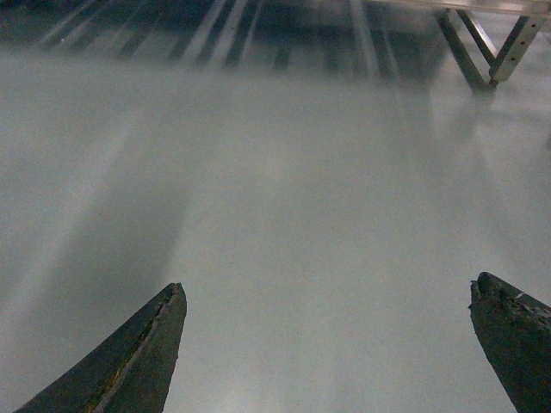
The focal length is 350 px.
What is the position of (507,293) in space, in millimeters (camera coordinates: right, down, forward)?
(56, 20, 84)

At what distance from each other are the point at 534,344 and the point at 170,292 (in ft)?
0.284

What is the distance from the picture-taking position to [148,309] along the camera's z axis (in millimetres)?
84

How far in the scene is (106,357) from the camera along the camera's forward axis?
6.9 centimetres

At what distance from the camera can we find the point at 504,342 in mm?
82

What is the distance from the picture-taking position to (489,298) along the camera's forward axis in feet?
0.290

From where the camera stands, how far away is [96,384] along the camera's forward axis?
6.3 centimetres

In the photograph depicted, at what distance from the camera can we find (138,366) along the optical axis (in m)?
0.072

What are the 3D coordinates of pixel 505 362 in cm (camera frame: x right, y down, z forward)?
(5.4, 3.6, 8.2)

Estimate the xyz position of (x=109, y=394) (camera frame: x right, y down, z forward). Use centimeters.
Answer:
(-3.2, 3.4, 6.3)

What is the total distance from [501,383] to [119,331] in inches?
3.62

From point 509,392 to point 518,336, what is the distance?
16 millimetres

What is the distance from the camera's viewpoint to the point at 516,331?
0.078m

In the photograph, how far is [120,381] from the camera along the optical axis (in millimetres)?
65

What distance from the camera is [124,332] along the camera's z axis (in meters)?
0.076
